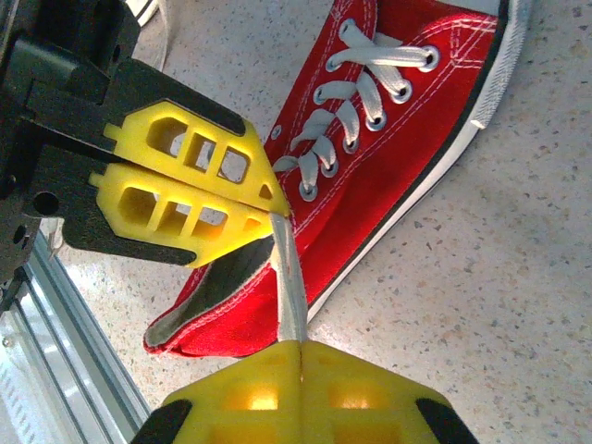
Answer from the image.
From where this photo was taken, how far away is the surface at column 374, row 288? Report lengths in inches. Just the number.
7.6
Which is at less depth: the surface at column 548, row 318 or the surface at column 176, row 222?
surface at column 176, row 222
From where this photo was taken, how far away is the surface at column 569, row 124? Report lengths in inches. Just the number.
6.1
